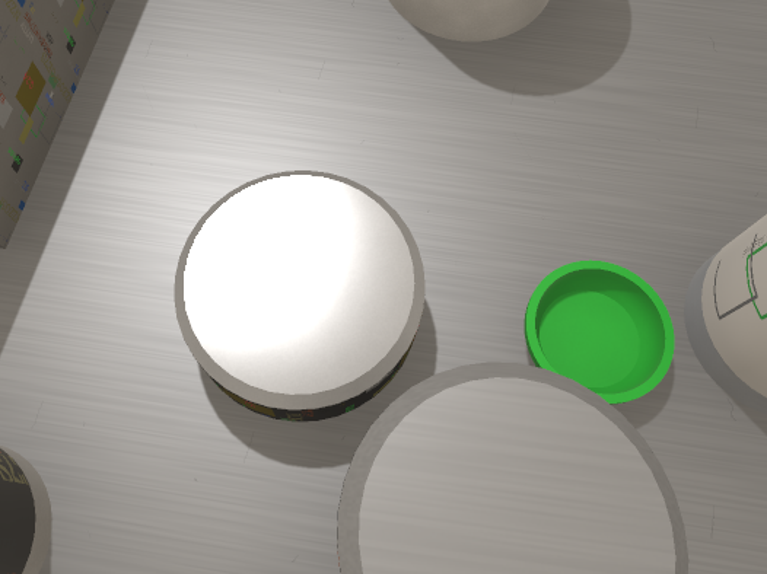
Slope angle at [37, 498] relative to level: 90 deg
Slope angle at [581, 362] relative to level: 0 deg
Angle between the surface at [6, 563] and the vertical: 0 deg
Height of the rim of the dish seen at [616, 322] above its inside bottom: 1.2 centimetres
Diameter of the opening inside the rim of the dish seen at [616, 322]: 4.5 centimetres
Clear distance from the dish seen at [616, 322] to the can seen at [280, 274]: 3.7 centimetres
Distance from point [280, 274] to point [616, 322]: 12.5 centimetres
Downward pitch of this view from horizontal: 72 deg
